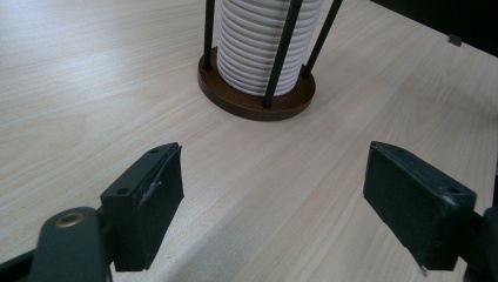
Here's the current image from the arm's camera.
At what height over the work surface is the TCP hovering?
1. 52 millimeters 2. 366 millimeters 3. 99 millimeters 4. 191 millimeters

1. 52 millimeters

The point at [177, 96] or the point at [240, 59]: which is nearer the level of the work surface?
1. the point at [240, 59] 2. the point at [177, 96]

2. the point at [177, 96]

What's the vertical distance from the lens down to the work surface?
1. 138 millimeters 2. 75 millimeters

1. 138 millimeters

